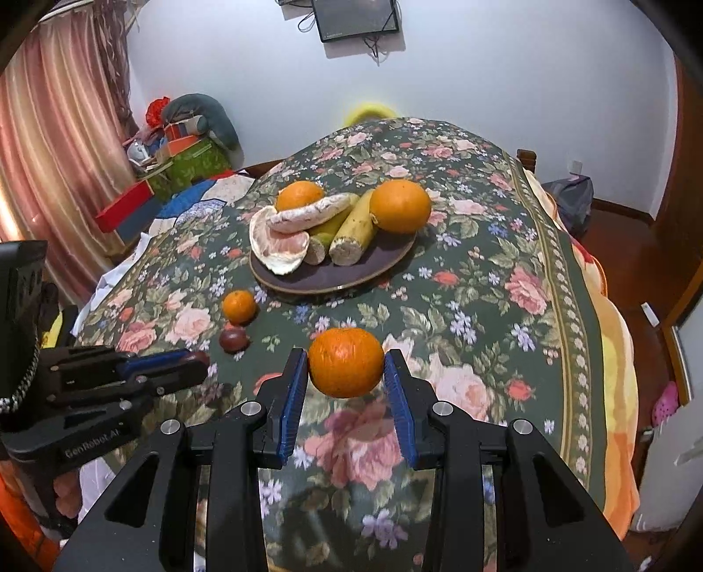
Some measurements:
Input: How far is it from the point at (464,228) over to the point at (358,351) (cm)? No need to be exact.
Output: 25 centimeters
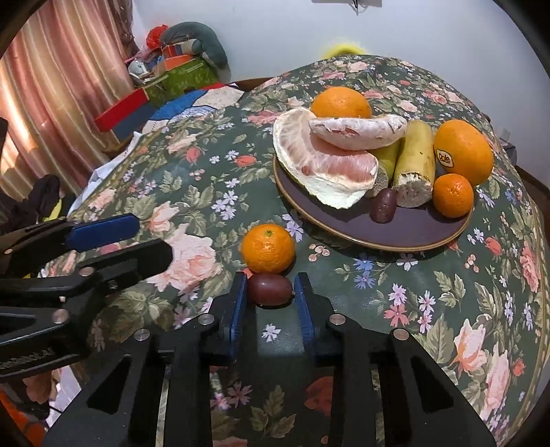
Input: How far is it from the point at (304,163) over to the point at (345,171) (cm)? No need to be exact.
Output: 3 centimeters
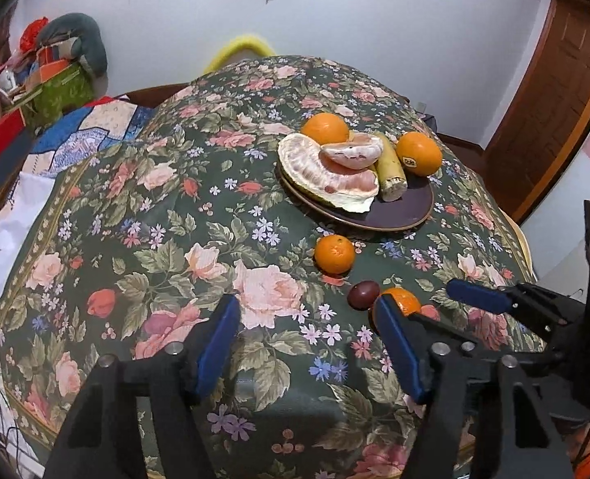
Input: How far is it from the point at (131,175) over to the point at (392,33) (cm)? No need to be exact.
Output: 162 centimeters
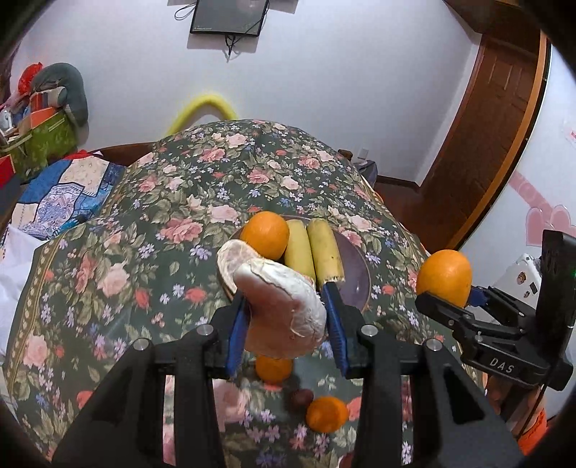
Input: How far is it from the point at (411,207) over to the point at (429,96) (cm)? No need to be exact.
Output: 109 centimeters
